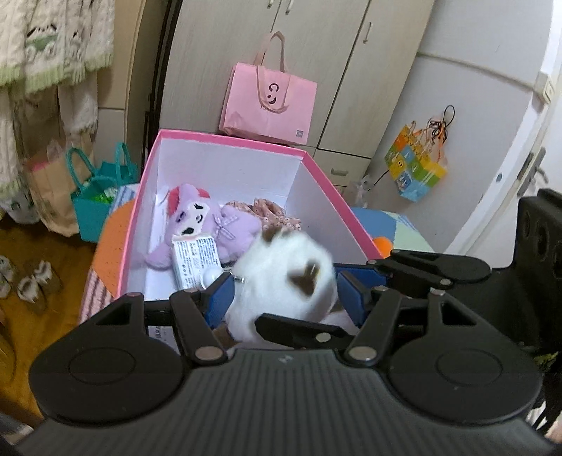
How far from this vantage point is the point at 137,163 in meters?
1.10

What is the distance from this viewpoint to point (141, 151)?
110.2cm

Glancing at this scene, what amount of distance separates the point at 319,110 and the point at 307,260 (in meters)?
1.02

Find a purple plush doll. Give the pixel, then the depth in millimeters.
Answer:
(203, 224), 252 millimeters

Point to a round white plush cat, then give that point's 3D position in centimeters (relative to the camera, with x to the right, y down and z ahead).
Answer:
(281,276), at (-0.2, 3.5, 15.1)

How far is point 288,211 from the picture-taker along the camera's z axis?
39.3cm

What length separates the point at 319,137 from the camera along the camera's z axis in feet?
3.72

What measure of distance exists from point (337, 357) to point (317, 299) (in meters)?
0.09

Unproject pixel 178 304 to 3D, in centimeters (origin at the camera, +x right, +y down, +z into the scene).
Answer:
(-3.8, 3.2, 8.6)

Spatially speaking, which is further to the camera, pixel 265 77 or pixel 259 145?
pixel 265 77

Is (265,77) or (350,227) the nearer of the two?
(350,227)

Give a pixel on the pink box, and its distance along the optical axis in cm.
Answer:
(224, 139), 31.5 cm

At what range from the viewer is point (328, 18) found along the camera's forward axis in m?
0.78

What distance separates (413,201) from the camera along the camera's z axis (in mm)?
1020

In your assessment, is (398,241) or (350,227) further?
(398,241)

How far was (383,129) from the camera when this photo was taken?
119.6 cm

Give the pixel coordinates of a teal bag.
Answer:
(98, 197)

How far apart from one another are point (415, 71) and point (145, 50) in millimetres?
1239

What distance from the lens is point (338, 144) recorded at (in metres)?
1.18

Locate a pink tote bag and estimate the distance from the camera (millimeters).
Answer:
(268,100), 854 millimeters

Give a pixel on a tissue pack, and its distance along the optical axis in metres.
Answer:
(195, 259), 0.219 metres

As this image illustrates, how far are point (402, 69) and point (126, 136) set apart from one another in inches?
50.74

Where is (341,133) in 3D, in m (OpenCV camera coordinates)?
(0.267, -0.389, 1.150)
